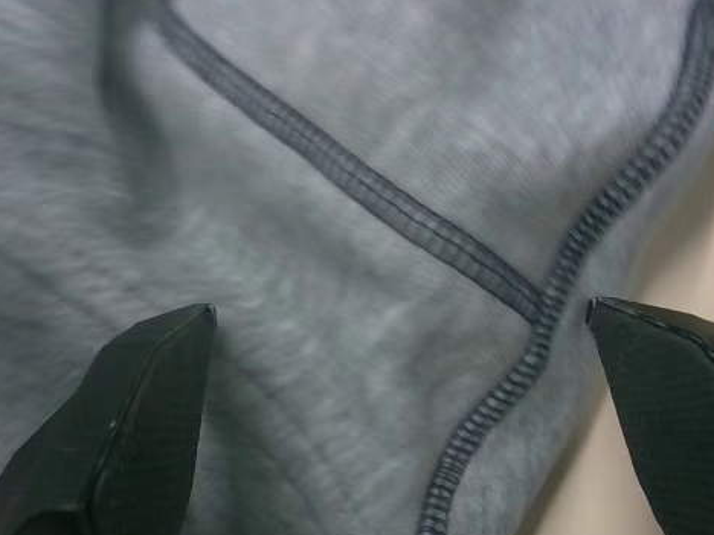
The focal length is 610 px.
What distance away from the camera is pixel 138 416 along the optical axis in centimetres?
6.7

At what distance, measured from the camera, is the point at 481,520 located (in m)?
0.101

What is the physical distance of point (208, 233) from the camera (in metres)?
0.103

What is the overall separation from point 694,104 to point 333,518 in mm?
92

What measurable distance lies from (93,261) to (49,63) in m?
0.032

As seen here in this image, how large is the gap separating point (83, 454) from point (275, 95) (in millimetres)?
65

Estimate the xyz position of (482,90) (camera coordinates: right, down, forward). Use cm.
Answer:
(2.0, -2.8, 9.6)

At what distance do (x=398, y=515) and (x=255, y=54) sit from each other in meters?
0.080

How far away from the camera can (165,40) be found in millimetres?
104

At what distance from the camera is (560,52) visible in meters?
0.099

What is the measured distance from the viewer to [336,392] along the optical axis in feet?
0.324

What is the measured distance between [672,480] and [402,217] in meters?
0.053

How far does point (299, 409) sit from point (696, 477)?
0.185ft

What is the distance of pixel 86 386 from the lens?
0.228 feet

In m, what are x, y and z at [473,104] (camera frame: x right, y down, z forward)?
(0.018, -0.026, 0.096)

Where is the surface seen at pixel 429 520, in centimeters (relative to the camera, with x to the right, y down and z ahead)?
(1.2, 4.2, 9.8)

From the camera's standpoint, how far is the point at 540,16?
0.323 ft

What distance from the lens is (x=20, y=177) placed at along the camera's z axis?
9.1 cm
